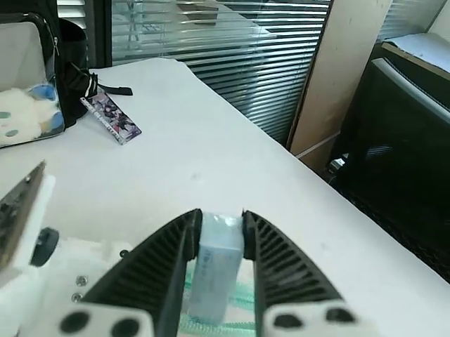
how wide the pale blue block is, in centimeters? 1.8 centimeters
